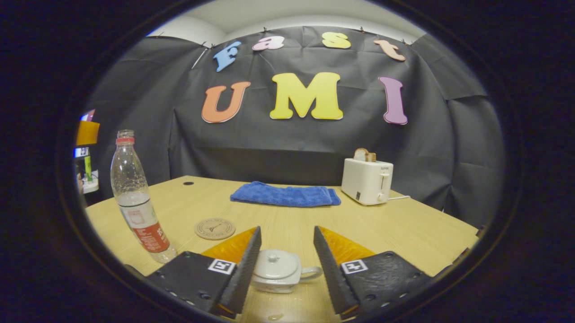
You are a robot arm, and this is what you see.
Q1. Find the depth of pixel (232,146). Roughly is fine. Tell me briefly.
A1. 789 mm.

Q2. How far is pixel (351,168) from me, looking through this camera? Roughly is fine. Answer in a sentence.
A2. Its depth is about 554 mm.

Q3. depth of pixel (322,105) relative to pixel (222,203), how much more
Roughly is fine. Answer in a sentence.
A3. I'd say 214 mm.

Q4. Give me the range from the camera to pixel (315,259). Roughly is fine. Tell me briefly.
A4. Close to 205 mm.

